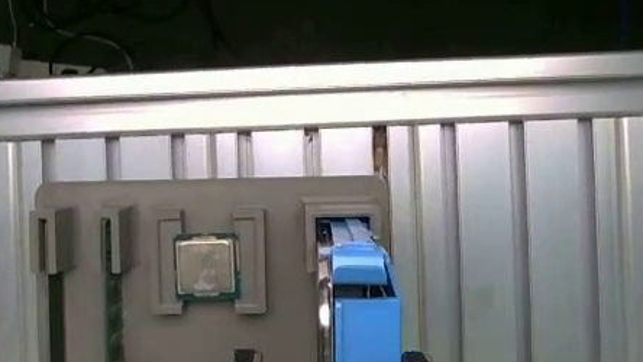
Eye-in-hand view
I'm about to grab the processor chip at (206, 258). How wide is it?
roughly 34 mm

